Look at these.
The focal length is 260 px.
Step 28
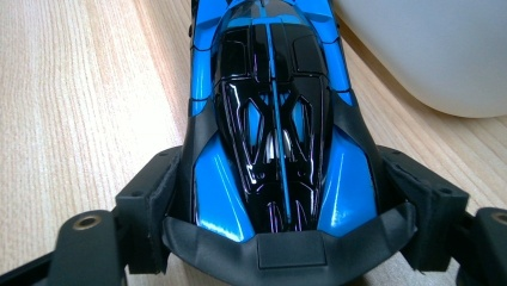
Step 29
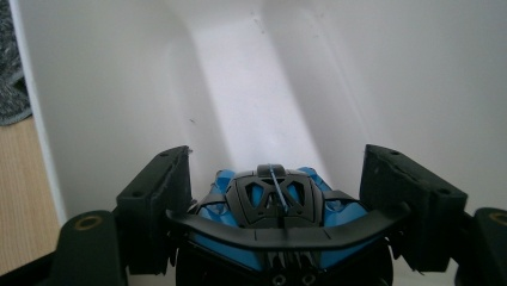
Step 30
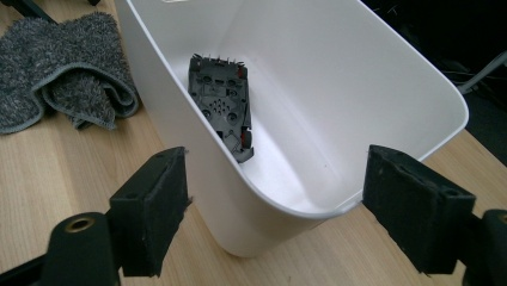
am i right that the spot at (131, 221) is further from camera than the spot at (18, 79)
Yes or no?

no

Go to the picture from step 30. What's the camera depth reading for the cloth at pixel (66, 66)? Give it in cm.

~22.5 centimetres

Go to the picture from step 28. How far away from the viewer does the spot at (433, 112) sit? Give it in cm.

~12.1 centimetres

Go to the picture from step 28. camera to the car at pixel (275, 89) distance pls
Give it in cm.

~7.7 centimetres

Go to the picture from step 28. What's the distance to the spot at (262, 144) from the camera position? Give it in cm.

~7.3 centimetres

